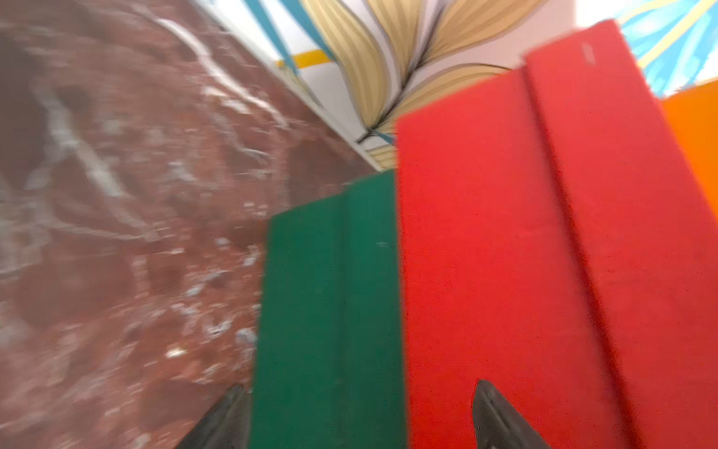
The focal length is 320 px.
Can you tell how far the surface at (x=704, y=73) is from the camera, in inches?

15.4 inches

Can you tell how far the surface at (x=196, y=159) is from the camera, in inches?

8.4 inches

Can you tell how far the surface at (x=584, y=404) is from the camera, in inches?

4.6 inches

